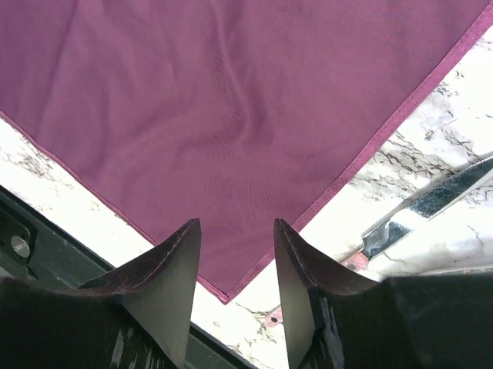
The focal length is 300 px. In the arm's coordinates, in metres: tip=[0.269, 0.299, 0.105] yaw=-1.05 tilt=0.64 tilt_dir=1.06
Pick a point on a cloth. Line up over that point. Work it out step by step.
Cloth: at (226, 113)
Going straight down, the gripper lands at: (281, 176)
Error right in the image ~ -0.044 m
Error up in the image ~ 0.045 m
Image right, in the arm's axes = (cos(yaw), sin(yaw)) = (cos(-1.05), sin(-1.05)) = (0.498, -0.867)
Image up, in the arm's axes = (-sin(yaw), cos(yaw)) = (0.867, 0.498)
Move = error right * image right + error up * image up = -0.044 * (0.498, -0.867) + 0.045 * (0.867, 0.498) = (0.017, 0.061) m
Goal = tip + move = (0.269, 0.299) + (0.017, 0.061) = (0.286, 0.360) m
Length of the move = sqrt(0.017**2 + 0.061**2) = 0.063 m
Lined up to begin with (within 0.02 m)? 0.063 >= 0.02, so no
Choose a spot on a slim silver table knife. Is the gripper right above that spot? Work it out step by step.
Slim silver table knife: at (442, 196)
Going straight down, the gripper lands at: (281, 176)
Error right in the image ~ 0.106 m
Error up in the image ~ -0.003 m
Image right, in the arm's axes = (cos(yaw), sin(yaw)) = (cos(-1.05), sin(-1.05)) = (0.498, -0.867)
Image up, in the arm's axes = (-sin(yaw), cos(yaw)) = (0.867, 0.498)
Move = error right * image right + error up * image up = 0.106 * (0.498, -0.867) + (-0.003) * (0.867, 0.498) = (0.050, -0.093) m
Goal = tip + move = (0.269, 0.299) + (0.050, -0.093) = (0.319, 0.206) m
Length of the move = sqrt(0.050**2 + (-0.093)**2) = 0.106 m
Lined up (within 0.02 m)? 0.106 >= 0.02, so no
